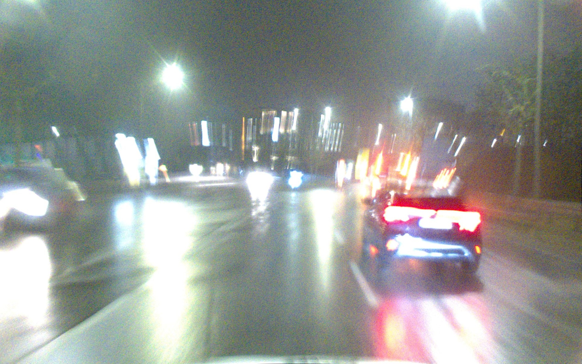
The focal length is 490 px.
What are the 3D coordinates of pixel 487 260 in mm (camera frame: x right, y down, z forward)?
(2891, 1165, 7380)

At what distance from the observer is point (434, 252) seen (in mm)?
7326

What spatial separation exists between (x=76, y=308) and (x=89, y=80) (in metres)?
18.0

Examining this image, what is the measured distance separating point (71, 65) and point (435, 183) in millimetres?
18652

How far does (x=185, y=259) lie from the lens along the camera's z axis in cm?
927

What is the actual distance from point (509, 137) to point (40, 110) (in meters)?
21.7

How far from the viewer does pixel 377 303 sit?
6452mm

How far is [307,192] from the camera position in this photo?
55648mm

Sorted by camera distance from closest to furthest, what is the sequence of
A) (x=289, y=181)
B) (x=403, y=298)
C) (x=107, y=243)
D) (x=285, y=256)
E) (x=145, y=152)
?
(x=403, y=298)
(x=285, y=256)
(x=107, y=243)
(x=145, y=152)
(x=289, y=181)

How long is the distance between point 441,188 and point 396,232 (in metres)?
1.00

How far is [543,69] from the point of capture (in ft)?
61.3

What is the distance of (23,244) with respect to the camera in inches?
512

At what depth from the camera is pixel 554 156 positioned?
31900mm

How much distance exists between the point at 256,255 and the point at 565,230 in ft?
35.8

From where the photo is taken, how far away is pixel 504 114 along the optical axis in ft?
70.0

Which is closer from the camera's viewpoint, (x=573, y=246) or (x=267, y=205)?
(x=573, y=246)

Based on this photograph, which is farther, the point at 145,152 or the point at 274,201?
the point at 274,201

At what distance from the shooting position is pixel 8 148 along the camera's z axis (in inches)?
2221

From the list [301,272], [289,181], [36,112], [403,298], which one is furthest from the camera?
[289,181]

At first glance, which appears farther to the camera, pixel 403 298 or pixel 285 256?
pixel 285 256

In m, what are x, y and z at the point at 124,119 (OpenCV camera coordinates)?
(-11.77, -3.89, 33.69)

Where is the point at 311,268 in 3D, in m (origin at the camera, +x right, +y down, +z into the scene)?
(0.27, 1.49, 8.59)

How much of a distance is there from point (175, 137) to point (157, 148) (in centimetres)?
193
